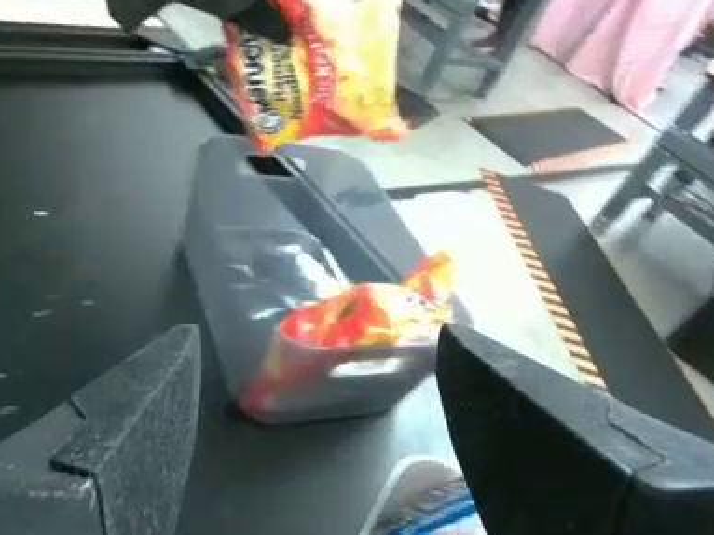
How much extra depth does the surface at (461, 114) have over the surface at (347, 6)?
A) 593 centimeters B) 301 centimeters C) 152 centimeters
B
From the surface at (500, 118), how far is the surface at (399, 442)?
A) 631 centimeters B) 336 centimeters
B
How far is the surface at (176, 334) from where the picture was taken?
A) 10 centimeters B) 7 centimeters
A
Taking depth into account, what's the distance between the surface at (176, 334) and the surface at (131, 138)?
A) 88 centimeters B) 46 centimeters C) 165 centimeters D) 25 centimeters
B
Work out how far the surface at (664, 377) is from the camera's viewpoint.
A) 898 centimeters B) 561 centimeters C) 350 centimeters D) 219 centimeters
D
